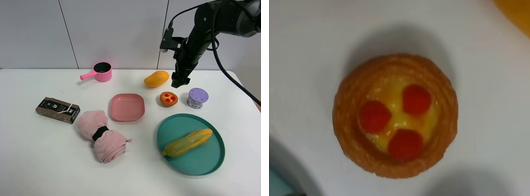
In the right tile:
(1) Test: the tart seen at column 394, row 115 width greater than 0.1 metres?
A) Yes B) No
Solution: B
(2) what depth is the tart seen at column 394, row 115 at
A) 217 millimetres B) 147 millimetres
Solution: A
